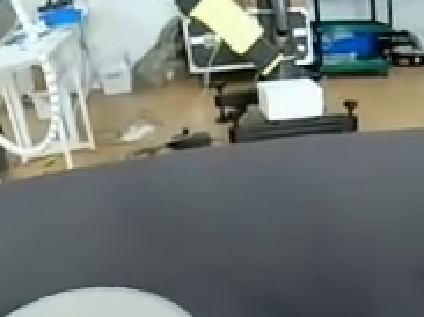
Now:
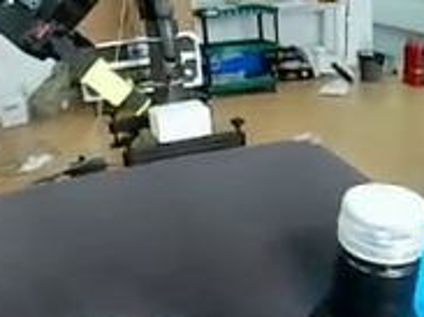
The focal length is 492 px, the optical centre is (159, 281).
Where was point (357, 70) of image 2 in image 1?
out of view
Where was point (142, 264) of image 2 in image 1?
[256, 272]
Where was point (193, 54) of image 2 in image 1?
[304, 30]
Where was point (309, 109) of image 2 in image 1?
[422, 98]
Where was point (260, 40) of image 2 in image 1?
[373, 21]
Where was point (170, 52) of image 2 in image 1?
[282, 25]
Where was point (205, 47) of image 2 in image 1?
[316, 24]
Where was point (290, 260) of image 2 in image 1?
out of view
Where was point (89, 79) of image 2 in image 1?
[200, 14]
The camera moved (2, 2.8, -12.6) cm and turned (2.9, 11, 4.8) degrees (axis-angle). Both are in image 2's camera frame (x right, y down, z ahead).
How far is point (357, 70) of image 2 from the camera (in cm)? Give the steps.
Same point in image 1: out of view, so can't triangulate
Estimated depth ≈ 410.0 cm
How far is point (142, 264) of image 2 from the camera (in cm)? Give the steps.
Same point in image 1: (256, 272)
Lens distortion: small
With the camera's turn undone = (256, 272) rotated by (-2.9, -11, -4.8) degrees = (160, 293)
Shift in y = 293 − 264 = 29 px
Pixels from centre = 293 − 281 = 12 px
Depth = (focal length × move down − pixels from centre × move ahead) / shift = (492 × 2.8 − 12 × (-12.6)) / 29 = (1377.6 − (-151.2)) / 29 = 1528.8 / 29 = 52.7 cm
